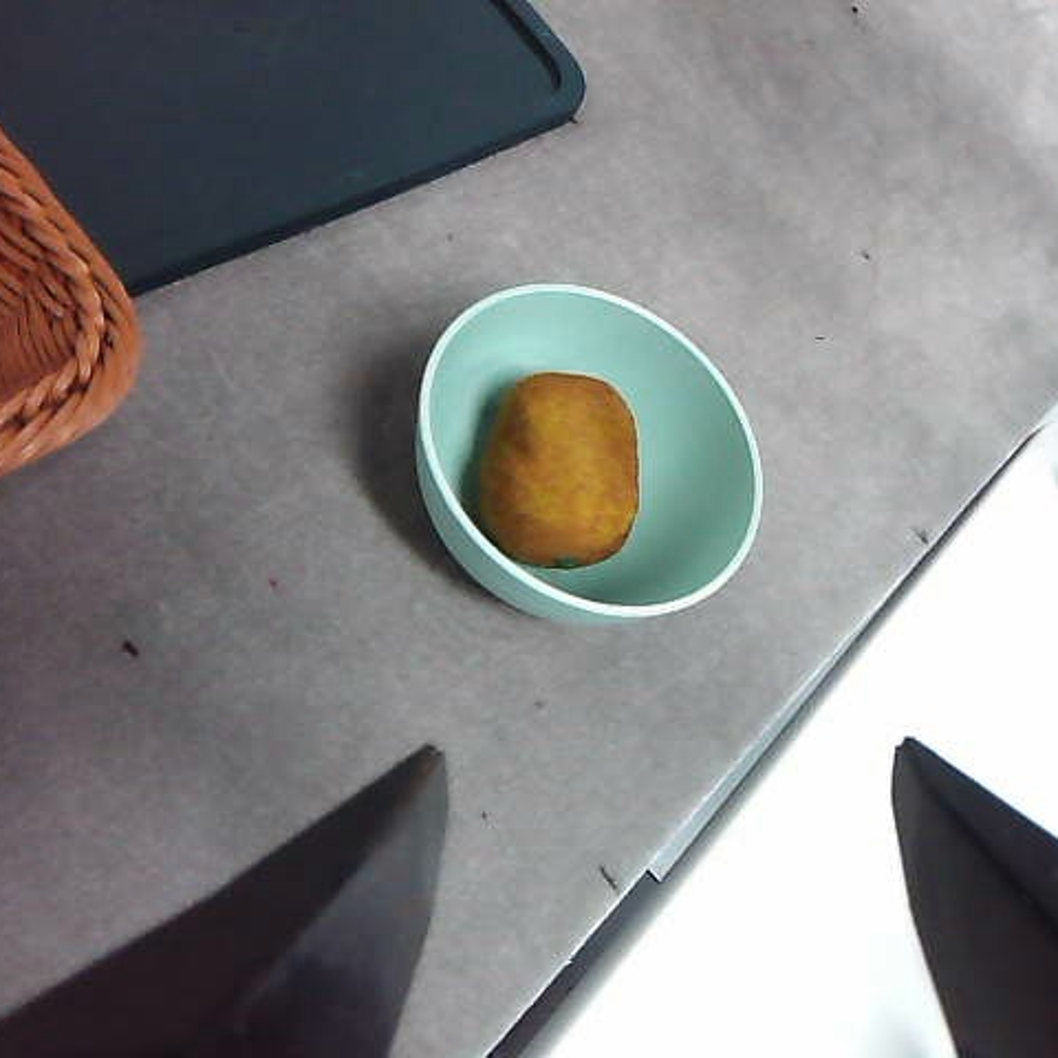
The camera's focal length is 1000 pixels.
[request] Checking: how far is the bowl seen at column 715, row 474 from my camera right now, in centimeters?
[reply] 36.5
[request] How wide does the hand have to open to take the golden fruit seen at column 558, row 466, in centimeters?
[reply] 5.4
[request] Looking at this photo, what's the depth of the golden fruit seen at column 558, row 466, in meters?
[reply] 0.324
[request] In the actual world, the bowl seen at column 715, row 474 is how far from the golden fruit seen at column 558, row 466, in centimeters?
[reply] 6.6
